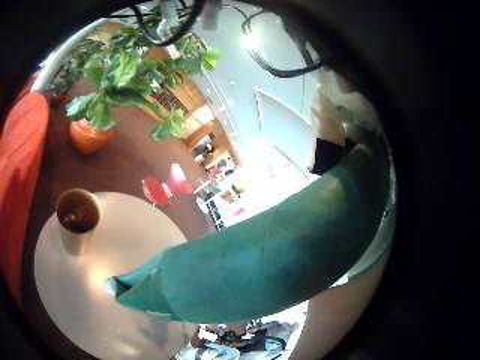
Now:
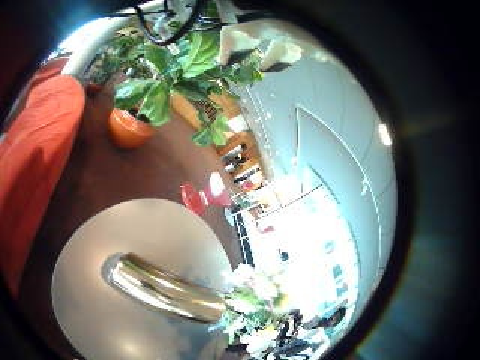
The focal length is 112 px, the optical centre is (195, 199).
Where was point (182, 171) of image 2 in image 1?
[146, 167]
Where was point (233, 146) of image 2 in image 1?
[200, 136]
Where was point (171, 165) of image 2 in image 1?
[136, 163]
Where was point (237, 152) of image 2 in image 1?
[206, 142]
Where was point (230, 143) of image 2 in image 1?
[197, 134]
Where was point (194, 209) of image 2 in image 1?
[158, 201]
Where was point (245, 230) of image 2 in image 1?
[218, 215]
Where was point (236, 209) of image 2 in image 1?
[208, 196]
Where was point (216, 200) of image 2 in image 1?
[179, 189]
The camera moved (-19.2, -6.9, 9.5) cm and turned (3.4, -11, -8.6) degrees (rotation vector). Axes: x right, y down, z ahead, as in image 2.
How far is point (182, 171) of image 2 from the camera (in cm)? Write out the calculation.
Match in image 1: (146, 167)
Lens distortion: small
With the camera's turn undone = (146, 167) rotated by (-3.4, 11, 8.6) degrees = (175, 171)
Shift in x = 175 - 182 = -7 px, too small to triangulate
Estimated depth ~ 237.5 cm
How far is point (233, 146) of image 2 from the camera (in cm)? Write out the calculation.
Match in image 1: (200, 136)
Lens distortion: too large to triangulate
Estimated depth ~ 629.6 cm
